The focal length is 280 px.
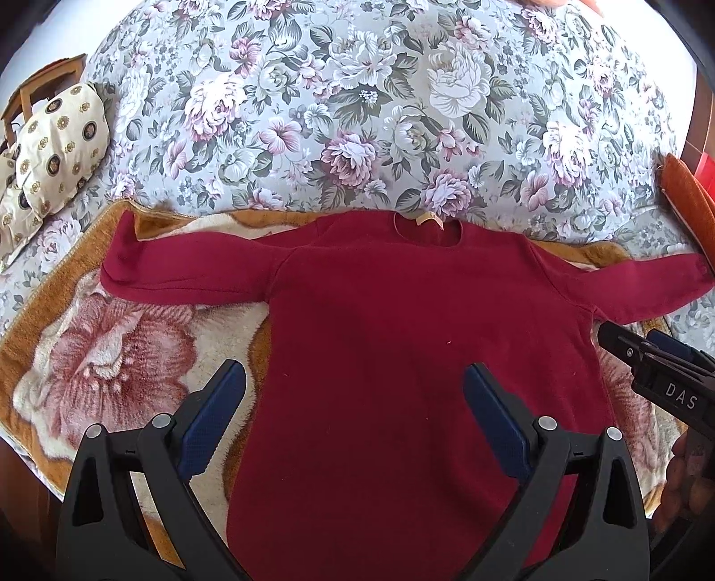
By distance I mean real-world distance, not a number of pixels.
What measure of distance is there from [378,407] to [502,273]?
0.223 metres

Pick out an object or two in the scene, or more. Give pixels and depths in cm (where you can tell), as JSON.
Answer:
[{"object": "cream patterned pillow", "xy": [54, 148]}, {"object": "grey floral cover", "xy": [358, 112], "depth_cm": 33.2}, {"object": "wooden chair", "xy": [40, 90]}, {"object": "plush flower-print blanket", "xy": [112, 358]}]

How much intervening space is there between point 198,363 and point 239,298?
0.260 ft

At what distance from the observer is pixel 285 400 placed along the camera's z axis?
0.641 feet

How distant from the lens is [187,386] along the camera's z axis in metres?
0.203

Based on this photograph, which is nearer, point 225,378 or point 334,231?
point 225,378

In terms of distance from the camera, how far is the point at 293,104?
33.2 centimetres

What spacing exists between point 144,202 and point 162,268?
0.798ft

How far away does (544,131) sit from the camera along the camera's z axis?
0.315m

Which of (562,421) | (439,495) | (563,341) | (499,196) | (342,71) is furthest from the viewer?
(499,196)

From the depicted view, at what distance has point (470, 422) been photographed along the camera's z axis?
0.178 meters

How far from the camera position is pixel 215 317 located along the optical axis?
259 millimetres

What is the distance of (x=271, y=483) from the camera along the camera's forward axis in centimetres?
15.1

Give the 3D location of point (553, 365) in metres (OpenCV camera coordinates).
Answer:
(0.196, 0.072, 0.214)

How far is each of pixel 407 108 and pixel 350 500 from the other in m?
0.447

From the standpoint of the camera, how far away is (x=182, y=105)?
324 millimetres

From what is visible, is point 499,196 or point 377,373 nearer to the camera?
point 377,373

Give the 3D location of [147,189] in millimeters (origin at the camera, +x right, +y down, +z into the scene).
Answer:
(-387, -193, 381)
